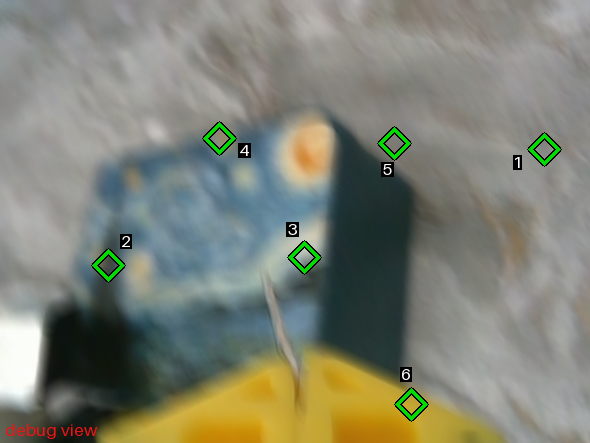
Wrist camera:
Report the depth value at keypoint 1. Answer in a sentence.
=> It's 24.1 centimeters away.
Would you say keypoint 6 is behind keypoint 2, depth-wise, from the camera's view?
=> No
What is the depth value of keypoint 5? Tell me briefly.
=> 29.0 centimeters or so.
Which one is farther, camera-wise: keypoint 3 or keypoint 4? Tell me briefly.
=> Keypoint 4, by depth.
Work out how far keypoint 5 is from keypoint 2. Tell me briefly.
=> Close to 16.8 centimeters.
